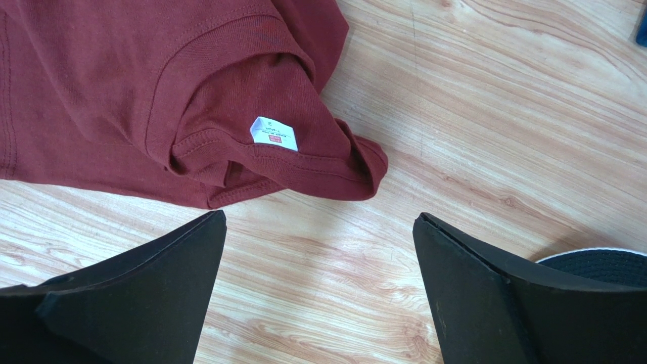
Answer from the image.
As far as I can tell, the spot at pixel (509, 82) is 24.1 centimeters from the camera.
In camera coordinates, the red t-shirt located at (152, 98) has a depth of 20.2 centimeters.
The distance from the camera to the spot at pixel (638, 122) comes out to 24.7 centimeters.
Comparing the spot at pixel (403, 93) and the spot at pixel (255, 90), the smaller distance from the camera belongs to the spot at pixel (255, 90).
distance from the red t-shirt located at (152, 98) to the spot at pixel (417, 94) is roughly 18.2 centimeters
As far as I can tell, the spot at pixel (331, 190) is 21.7 centimeters from the camera.
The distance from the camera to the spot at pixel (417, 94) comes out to 24.2 centimeters.
